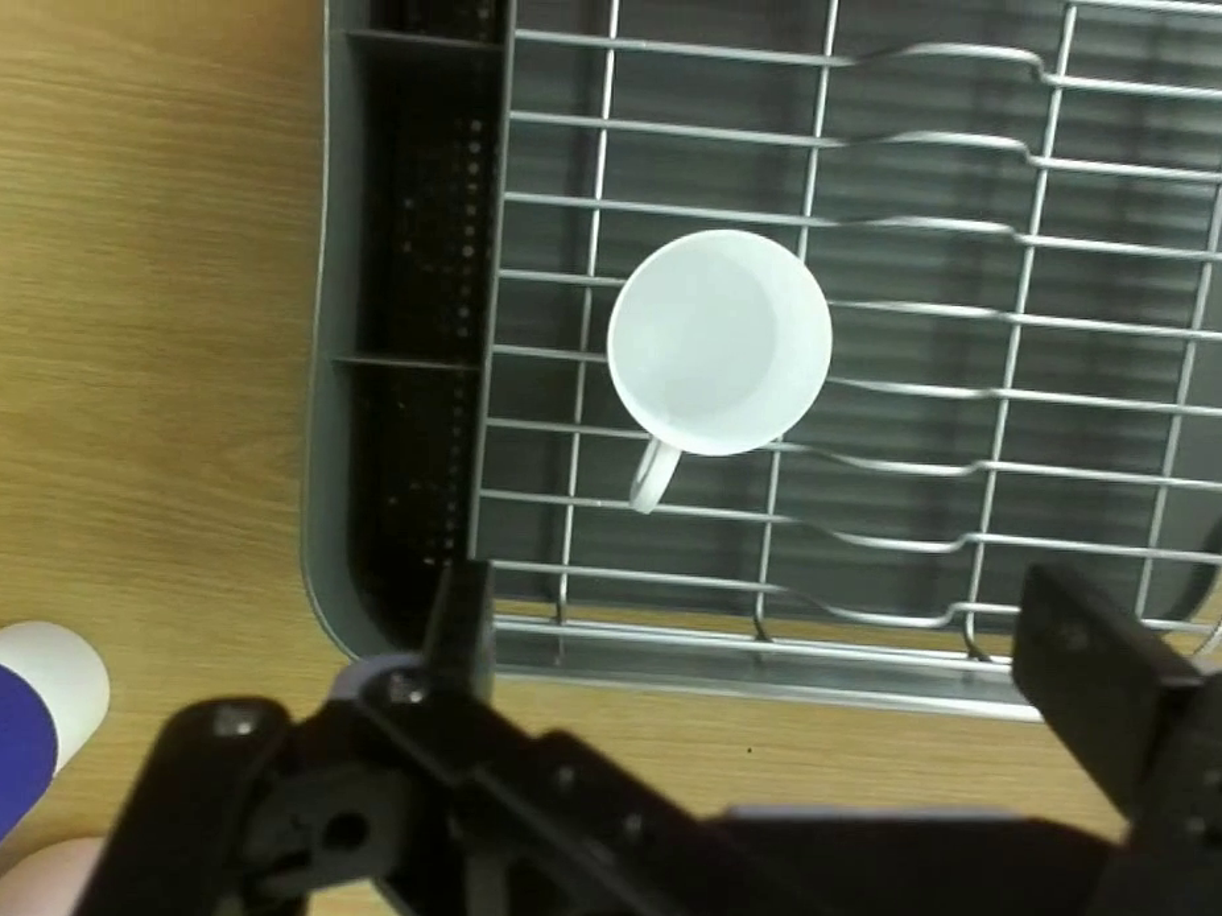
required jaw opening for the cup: 74 millimeters
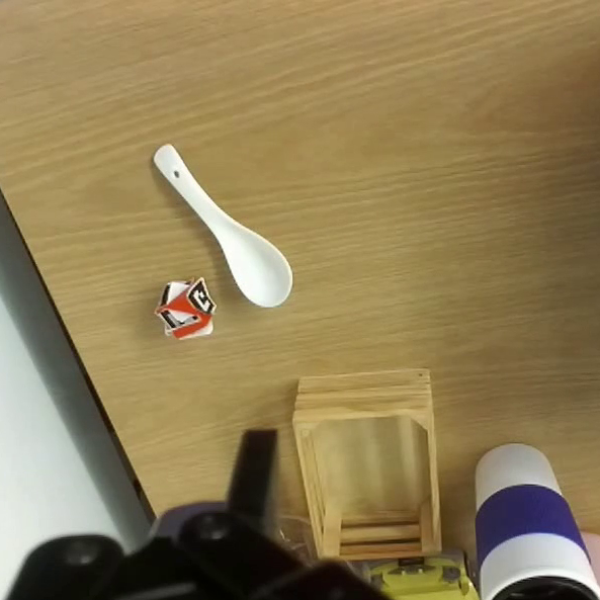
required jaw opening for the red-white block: 45 millimeters
